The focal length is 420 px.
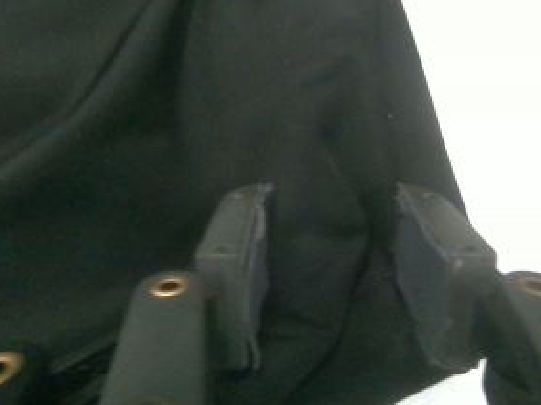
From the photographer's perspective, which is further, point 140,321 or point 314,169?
point 314,169

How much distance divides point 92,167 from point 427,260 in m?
0.096

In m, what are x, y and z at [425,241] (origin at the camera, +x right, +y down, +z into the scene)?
(0.031, 0.008, 0.081)

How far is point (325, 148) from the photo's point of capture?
0.453ft

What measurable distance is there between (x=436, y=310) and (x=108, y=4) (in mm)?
156

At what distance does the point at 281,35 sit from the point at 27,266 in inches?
4.57

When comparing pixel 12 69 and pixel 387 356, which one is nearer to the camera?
pixel 387 356

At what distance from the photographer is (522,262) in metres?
0.133

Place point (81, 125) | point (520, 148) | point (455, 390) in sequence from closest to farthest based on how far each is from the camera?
1. point (455, 390)
2. point (81, 125)
3. point (520, 148)

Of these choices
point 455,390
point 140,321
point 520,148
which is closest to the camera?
point 140,321

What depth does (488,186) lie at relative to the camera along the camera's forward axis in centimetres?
15.2

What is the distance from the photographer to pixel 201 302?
0.068m

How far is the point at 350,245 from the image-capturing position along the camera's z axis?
12.6 centimetres

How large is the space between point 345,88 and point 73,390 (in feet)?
0.395

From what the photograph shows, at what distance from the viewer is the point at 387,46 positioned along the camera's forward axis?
0.160 meters

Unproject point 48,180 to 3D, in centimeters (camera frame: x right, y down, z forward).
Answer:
(-6.2, -0.6, 11.8)

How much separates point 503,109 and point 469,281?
0.432 ft

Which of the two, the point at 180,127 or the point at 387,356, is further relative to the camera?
the point at 180,127

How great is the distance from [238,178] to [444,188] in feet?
0.233

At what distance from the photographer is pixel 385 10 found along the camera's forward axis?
167 mm

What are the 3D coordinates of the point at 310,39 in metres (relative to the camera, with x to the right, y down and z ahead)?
(0.016, -0.063, 0.157)

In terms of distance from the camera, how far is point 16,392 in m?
0.056

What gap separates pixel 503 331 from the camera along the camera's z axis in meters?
0.061
